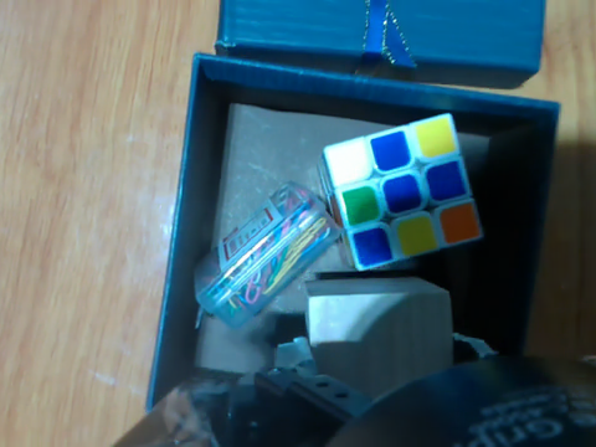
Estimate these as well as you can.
- Determine the physical width of the multicoloured puzzle cube. Tell me briefly.
- Around 5.7 cm, I'd say.
- Give me the range from the camera to the multicoloured puzzle cube. Answer in a sentence.
- It's roughly 23.7 cm from the lens.
